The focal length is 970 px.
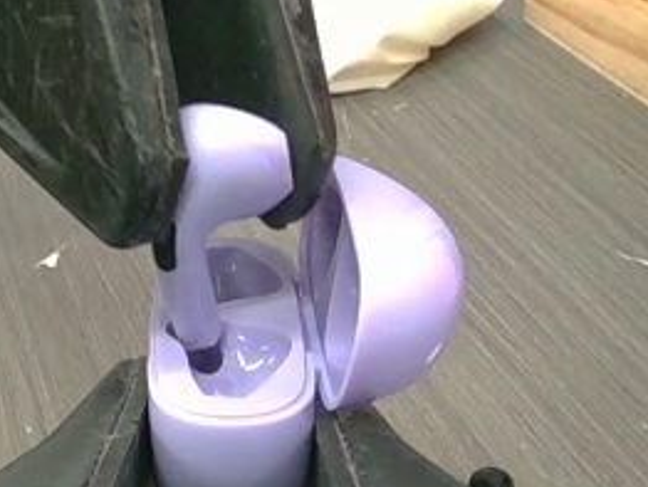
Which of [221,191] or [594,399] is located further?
[594,399]

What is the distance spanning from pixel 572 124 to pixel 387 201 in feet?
1.653

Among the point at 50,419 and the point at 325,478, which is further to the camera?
the point at 50,419

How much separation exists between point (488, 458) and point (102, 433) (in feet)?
0.972

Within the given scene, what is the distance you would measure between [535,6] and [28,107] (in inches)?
24.98

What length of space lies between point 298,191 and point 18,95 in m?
0.036

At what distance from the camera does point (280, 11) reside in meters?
0.116

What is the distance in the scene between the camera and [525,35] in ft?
2.292

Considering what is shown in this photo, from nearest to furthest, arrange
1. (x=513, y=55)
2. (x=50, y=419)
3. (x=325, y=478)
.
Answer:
(x=325, y=478) < (x=50, y=419) < (x=513, y=55)

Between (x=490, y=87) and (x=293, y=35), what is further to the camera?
(x=490, y=87)

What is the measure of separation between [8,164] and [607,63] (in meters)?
0.384

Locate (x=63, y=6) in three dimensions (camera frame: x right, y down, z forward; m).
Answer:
(-0.029, -0.027, 0.108)

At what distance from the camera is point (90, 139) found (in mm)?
107

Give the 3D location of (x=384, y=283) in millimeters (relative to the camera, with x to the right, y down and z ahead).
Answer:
(7, 4, 110)

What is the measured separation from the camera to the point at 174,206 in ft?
0.347

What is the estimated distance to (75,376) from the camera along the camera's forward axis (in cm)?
40.9

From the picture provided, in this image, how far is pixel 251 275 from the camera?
13.2 cm

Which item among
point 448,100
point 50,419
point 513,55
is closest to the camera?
point 50,419

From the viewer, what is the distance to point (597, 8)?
0.645 meters

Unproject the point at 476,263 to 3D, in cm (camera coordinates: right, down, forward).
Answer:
(7.4, 1.0, 48.5)

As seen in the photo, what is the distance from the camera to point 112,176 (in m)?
0.105

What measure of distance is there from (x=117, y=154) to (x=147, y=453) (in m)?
0.042

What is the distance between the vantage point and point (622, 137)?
1.934 ft
